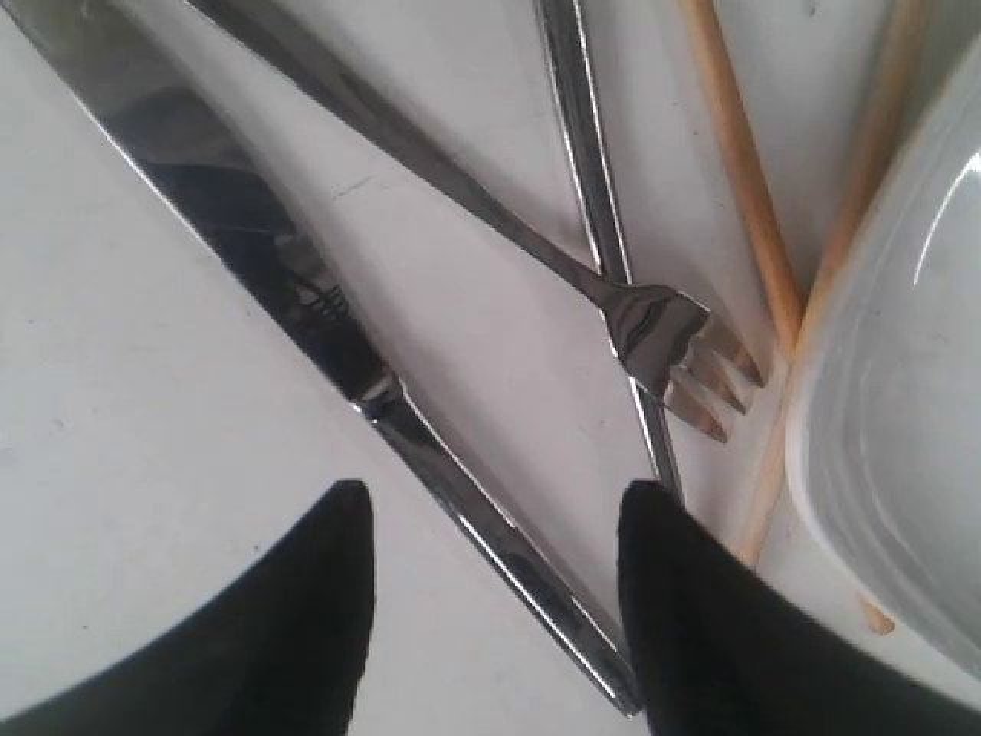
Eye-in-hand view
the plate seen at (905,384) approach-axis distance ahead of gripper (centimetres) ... 7
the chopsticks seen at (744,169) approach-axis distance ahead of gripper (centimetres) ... 7
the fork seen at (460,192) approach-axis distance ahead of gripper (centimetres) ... 6
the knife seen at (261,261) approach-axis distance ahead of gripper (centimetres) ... 4
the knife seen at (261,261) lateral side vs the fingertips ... left
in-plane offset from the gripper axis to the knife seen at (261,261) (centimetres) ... 5 to the left; 3 up
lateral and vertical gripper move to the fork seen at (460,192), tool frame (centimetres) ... 1 to the left; 4 up
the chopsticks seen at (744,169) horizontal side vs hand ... right
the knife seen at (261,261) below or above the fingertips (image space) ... above
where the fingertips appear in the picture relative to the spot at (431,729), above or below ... above
